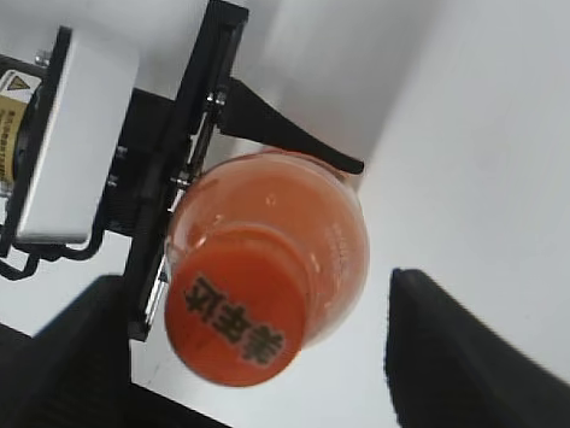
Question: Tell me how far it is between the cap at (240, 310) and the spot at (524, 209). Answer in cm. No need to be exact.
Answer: Approx. 27 cm

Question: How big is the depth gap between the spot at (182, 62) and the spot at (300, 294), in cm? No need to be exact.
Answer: Approx. 22 cm

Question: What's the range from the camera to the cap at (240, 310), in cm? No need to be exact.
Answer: Approx. 12 cm

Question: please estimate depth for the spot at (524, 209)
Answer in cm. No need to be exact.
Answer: Approx. 34 cm

